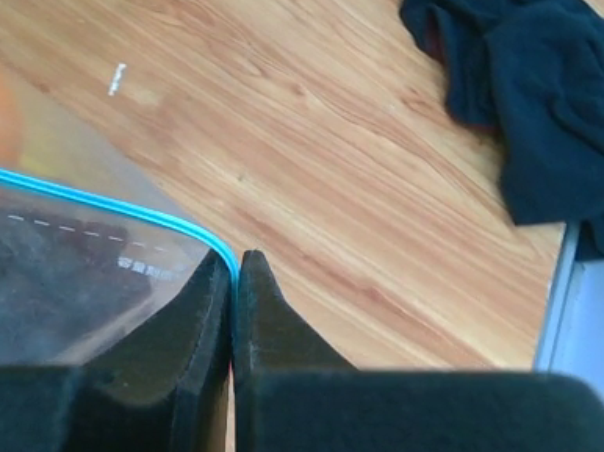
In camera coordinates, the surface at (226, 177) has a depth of 418 millimeters.
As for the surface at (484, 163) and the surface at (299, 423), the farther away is the surface at (484, 163).
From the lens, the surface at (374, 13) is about 512 millimeters away.
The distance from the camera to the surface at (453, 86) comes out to 507 millimeters.
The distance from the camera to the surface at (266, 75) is 452 millimeters.
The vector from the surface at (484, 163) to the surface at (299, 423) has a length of 517 millimeters.
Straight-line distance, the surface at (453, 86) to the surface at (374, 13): 91 millimeters.
